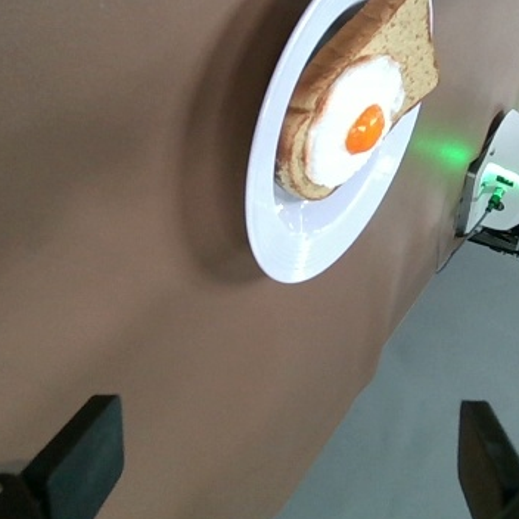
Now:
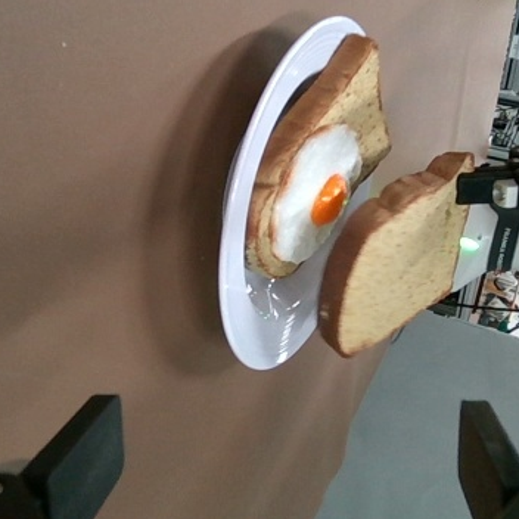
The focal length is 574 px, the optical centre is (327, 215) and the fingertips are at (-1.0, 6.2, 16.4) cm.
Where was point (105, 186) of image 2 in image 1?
[142, 100]
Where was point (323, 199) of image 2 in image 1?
[359, 128]
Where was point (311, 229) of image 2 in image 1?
[346, 156]
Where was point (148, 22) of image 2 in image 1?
out of view
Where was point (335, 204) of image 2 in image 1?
[371, 134]
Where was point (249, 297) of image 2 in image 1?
[279, 215]
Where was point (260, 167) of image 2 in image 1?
[295, 92]
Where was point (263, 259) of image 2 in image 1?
[296, 181]
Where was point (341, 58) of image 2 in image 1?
out of view
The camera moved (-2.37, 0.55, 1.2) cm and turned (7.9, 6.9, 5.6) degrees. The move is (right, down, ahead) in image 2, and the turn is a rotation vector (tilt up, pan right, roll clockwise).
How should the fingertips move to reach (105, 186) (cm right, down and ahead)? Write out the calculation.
Match in image 1: (142, 100)
Lens distortion: small
With the camera's turn undone = (142, 100) rotated by (-7.9, -6.9, -5.6) degrees = (59, 200)
Shift in x = 59 - 105 = -46 px
Pixels from centre = 59 - 327 = -268 px
Depth = (focal length × move right - pixels from centre × move ahead) / shift = (574 × (-2.37) - (-268) × 1.2) / (-46) = (-1360.38 - (-321.6)) / (-46) = -1038.78 / (-46) = 22.6 cm
Right of the camera = (x - centre x) × depth / focal length = (105 - 327) × 22.6 / 574 = -8.7 cm
Down from the camera = (y - centre y) × depth / focal length = (186 - 215) × 22.6 / 574 = -1.1 cm
From the fingertips = (right, down, depth) - fingertips = (-8.7, -1.1, 22.6) - (-1.0, 6.2, 16.4) = (-7.7, -7.3, 6.2) cm
Between the fingers? no
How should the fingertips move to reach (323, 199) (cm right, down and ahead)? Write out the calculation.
Match in image 1: (359, 128)
Lens distortion: small
With the camera's turn undone = (359, 128) rotated by (-7.9, -6.9, -5.6) degrees = (285, 208)
Shift in x = 285 - 323 = -38 px
Pixels from centre = 285 - 327 = -42 px
Depth = (focal length × move right - pixels from centre × move ahead) / shift = (574 × (-2.37) - (-42) × 1.2) / (-38) = (-1360.38 - (-50.4)) / (-38) = -1309.98 / (-38) = 34.5 cm
Right of the camera = (x - centre x) × depth / focal length = (323 - 327) × 34.5 / 574 = -0.2 cm
Down from the camera = (y - centre y) × depth / focal length = (199 - 215) × 34.5 / 574 = -1.0 cm
From the fingertips = (right, down, depth) - fingertips = (-0.2, -1.0, 34.5) - (-1.0, 6.2, 16.4) = (0.8, -7.2, 18.1) cm
Between the fingers? no
